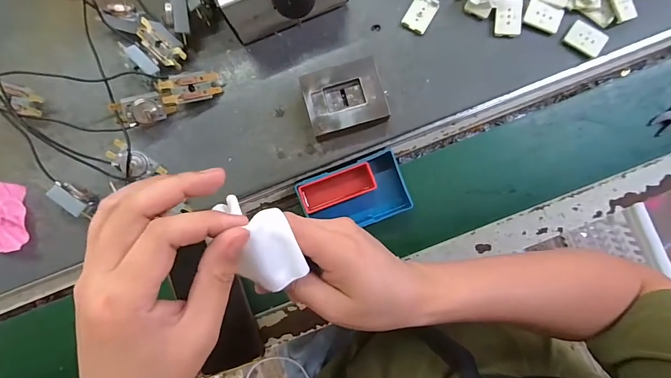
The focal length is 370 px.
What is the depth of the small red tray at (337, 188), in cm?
41.7
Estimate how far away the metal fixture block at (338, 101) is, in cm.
39.7
